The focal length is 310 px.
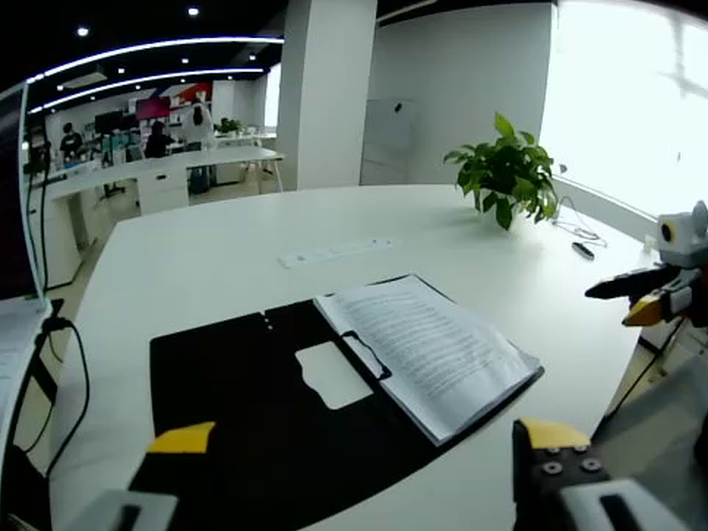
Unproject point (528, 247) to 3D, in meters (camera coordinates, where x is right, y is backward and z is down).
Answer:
(0.525, -0.824, -0.061)

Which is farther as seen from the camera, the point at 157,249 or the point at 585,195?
the point at 585,195

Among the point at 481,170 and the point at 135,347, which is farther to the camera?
the point at 481,170

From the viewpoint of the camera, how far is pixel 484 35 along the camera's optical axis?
2158 millimetres

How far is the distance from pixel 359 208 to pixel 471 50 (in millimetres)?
2609

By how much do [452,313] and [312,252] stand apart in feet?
1.103

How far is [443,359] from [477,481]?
0.553ft

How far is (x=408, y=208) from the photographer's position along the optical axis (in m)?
1.067

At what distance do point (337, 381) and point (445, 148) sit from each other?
10.009 feet

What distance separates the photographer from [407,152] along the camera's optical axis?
336.9 cm

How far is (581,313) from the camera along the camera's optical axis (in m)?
0.510

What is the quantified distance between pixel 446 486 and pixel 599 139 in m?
2.575

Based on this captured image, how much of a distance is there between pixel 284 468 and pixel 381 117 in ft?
12.260

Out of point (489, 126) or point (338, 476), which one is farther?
point (489, 126)

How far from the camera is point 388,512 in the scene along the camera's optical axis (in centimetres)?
20.5

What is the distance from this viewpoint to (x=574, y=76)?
164.3cm

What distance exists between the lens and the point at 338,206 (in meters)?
1.015

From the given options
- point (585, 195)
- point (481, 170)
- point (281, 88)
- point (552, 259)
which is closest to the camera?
point (552, 259)

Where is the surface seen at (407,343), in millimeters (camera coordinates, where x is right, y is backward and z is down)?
(72, -404, 105)

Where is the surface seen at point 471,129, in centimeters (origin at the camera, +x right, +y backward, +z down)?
(110.9, -260.6, -132.6)

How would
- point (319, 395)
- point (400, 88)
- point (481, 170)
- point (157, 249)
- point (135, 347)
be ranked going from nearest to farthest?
point (319, 395)
point (135, 347)
point (157, 249)
point (481, 170)
point (400, 88)

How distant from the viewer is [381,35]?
323.5 centimetres

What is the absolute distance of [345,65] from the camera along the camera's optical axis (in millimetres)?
2559
